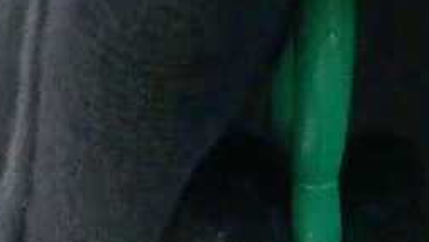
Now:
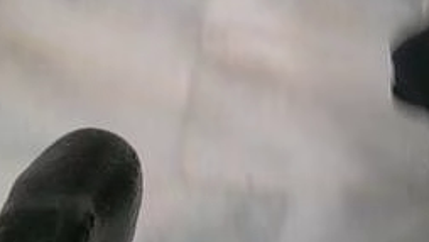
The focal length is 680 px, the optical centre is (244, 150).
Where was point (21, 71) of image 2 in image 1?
out of view
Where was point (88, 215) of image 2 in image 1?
on the gripper
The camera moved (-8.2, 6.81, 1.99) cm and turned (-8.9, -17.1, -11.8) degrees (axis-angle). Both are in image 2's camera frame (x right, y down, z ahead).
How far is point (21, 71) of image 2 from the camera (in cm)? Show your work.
Same point in image 1: out of view, so can't triangulate
Estimated depth ≈ 81.4 cm
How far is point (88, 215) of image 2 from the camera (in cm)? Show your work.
Same point in image 1: it moves with the camera, so can't triangulate
Estimated depth ≈ 7.3 cm
